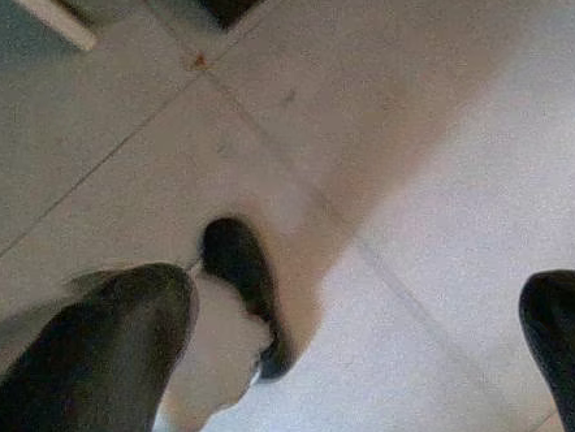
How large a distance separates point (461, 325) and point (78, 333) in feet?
1.890

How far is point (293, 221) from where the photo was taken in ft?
1.984

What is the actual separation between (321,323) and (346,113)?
241 mm

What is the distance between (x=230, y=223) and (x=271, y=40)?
210 millimetres

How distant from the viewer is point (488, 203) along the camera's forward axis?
58.3cm

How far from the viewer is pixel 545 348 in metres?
0.092

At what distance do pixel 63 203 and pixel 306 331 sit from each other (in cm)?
32.1

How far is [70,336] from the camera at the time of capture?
2.87 inches

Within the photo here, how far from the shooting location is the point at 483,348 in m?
0.589

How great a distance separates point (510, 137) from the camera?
577 mm

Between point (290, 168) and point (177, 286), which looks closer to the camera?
point (177, 286)

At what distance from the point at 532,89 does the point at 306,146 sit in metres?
0.261

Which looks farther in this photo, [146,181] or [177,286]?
[146,181]

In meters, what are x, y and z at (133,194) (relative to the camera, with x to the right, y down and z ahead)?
(-0.177, -0.024, 0.623)

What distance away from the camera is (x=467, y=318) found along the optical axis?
1.933 feet

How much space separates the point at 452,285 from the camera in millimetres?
590

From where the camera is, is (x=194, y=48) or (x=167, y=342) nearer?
(x=167, y=342)

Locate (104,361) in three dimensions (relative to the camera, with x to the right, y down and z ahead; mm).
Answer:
(-24, 19, 70)

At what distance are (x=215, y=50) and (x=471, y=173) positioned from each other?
0.322m

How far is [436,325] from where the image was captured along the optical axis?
59.3 centimetres

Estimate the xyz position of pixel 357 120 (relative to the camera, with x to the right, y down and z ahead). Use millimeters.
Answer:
(79, -107, 592)
